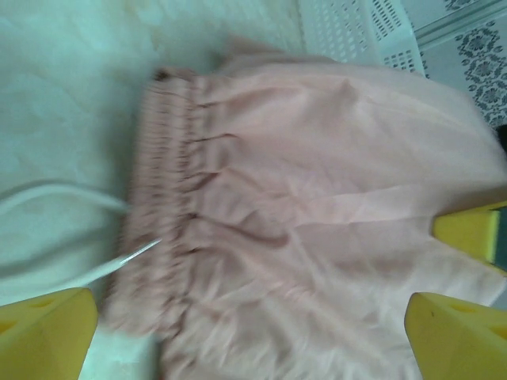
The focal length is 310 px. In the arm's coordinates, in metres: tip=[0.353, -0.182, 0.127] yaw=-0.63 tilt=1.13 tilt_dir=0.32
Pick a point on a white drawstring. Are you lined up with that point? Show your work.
White drawstring: pixel (37, 190)
Where the gripper would land, going straight down: (82, 307)
Gap right in the image ≈ -0.033 m
Gap up in the image ≈ 0.055 m
Image right, in the arm's axes = (cos(yaw), sin(yaw)) = (cos(-0.63), sin(-0.63)) = (0.808, -0.589)
Image up, in the arm's axes = (-sin(yaw), cos(yaw)) = (0.589, 0.808)
Move = gap right × image right + gap up × image up = -0.033 × (0.808, -0.589) + 0.055 × (0.589, 0.808) = (0.006, 0.064) m
Goal = tip + move = (0.353, -0.182) + (0.006, 0.064) = (0.359, -0.118) m
Distance to move = √(0.006² + 0.064²) = 0.064 m
Lined up (within 0.02 m)? 0.064 ≥ 0.02, so no
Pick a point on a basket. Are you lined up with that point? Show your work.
Basket: pixel (363, 32)
Where the gripper would land, going straight down: (82, 307)
Gap right in the image ≈ 0.205 m
Gap up in the image ≈ 0.297 m
Image right, in the arm's axes = (cos(yaw), sin(yaw)) = (cos(-0.63), sin(-0.63)) = (0.808, -0.589)
Image up, in the arm's axes = (-sin(yaw), cos(yaw)) = (0.589, 0.808)
Move = gap right × image right + gap up × image up = 0.205 × (0.808, -0.589) + 0.297 × (0.589, 0.808) = (0.341, 0.119) m
Goal = tip + move = (0.353, -0.182) + (0.341, 0.119) = (0.694, -0.063) m
Distance to move = √(0.341² + 0.119²) = 0.361 m
Lined up (within 0.02 m)? 0.361 ≥ 0.02, so no
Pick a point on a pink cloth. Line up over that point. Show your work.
Pink cloth: pixel (337, 180)
Where the gripper would land, going straight down: (82, 307)
Gap right in the image ≈ 0.108 m
Gap up in the image ≈ 0.083 m
Image right, in the arm's axes = (cos(yaw), sin(yaw)) = (cos(-0.63), sin(-0.63)) = (0.808, -0.589)
Image up, in the arm's axes = (-sin(yaw), cos(yaw)) = (0.589, 0.808)
Move = gap right × image right + gap up × image up = 0.108 × (0.808, -0.589) + 0.083 × (0.589, 0.808) = (0.136, 0.003) m
Goal = tip + move = (0.353, -0.182) + (0.136, 0.003) = (0.489, -0.179) m
Distance to move = √(0.136² + 0.003²) = 0.136 m
Already lined up (within 0.02 m)? 0.136 ≥ 0.02, so no
